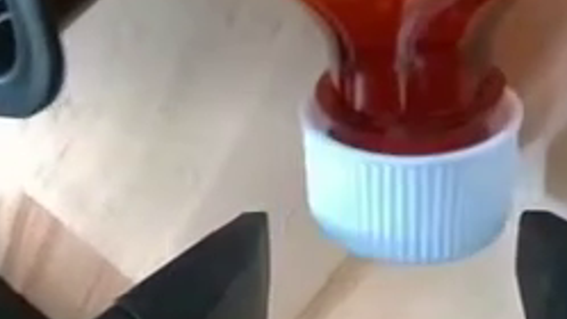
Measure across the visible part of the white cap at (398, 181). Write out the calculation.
Real size ≈ 2.9 cm
Endpoints: (307, 187), (518, 175)
Size in pixels = √((518 - 307)² + (187 - 175)²) = 211 px
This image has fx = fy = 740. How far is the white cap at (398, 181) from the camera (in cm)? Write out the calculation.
Depth = focal length · real size / size in pixels = 740 · 2.9 / 211 = 10.2 cm
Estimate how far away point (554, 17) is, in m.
0.11
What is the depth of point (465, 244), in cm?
10.0
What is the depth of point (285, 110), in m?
0.13
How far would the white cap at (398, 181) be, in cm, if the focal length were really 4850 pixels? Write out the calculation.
Depth = focal length · real size / size in pixels = 4850 · 2.9 / 211 = 66.7 cm
